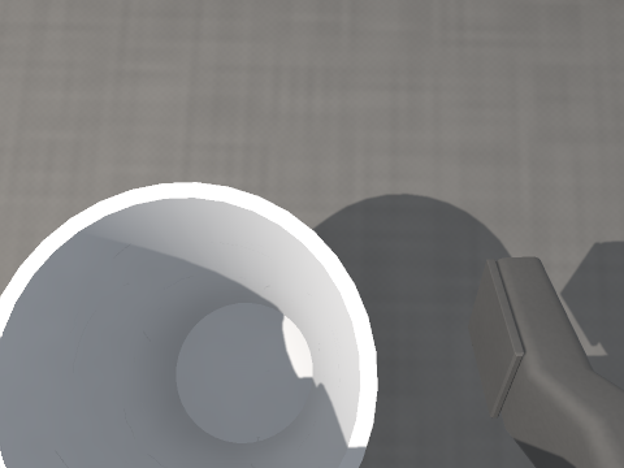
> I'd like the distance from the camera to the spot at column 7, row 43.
225 millimeters
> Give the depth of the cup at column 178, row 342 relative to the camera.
193 millimeters
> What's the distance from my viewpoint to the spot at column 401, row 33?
222 millimeters
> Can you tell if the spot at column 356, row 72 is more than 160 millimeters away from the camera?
Yep
